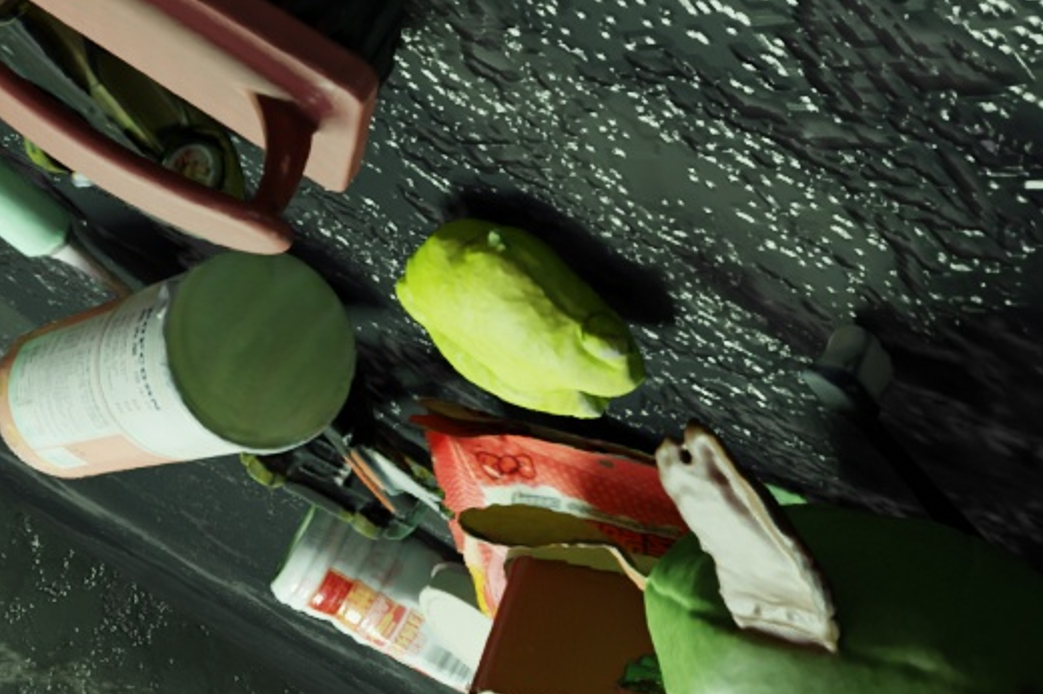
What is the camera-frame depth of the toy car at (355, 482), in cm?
81.9
